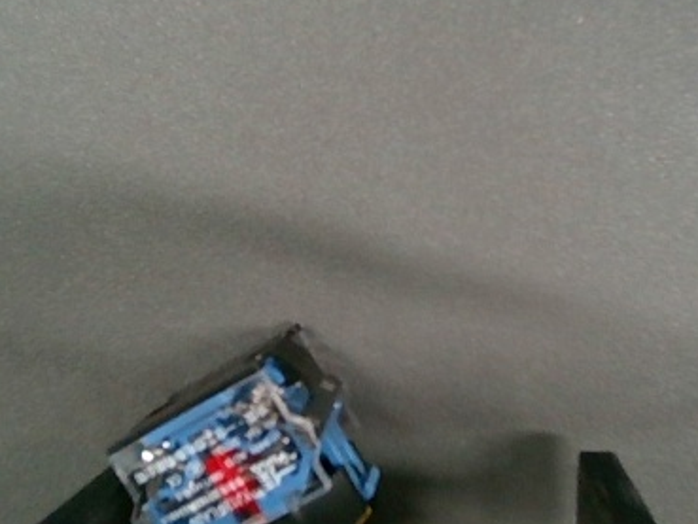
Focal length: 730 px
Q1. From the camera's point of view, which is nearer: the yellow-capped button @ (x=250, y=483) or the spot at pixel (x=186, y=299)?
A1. The yellow-capped button @ (x=250, y=483) is nearer.

